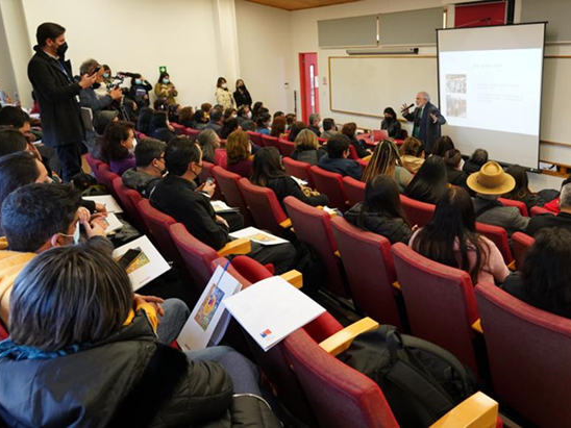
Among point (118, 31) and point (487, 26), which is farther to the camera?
point (118, 31)

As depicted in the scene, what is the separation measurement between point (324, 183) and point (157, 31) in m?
7.69

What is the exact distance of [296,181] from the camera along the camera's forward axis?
12.3 feet

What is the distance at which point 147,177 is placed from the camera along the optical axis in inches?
131

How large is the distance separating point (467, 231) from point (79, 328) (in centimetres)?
179

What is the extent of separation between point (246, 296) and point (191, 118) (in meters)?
6.57

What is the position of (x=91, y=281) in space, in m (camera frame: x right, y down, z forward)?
(-0.47, 0.17, 1.13)

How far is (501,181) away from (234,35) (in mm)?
9213

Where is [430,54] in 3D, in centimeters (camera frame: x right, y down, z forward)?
(267, -293, 817)

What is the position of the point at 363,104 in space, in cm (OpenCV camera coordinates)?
(176, -248, 1015)

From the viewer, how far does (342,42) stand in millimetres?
10314

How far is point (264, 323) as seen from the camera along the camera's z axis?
1478 millimetres

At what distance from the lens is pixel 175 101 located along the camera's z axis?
10610mm

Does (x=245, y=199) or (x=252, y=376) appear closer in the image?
(x=252, y=376)

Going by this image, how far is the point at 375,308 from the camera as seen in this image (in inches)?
107

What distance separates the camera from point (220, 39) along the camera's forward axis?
1088 cm

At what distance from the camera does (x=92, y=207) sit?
2651 mm

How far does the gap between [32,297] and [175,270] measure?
1409mm

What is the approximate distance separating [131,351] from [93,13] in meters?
9.98

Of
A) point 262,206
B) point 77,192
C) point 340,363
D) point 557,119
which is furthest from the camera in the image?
point 557,119

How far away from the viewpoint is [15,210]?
68.6 inches

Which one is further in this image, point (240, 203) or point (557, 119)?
point (557, 119)

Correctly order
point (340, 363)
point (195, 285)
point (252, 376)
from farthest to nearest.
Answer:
point (195, 285) → point (252, 376) → point (340, 363)
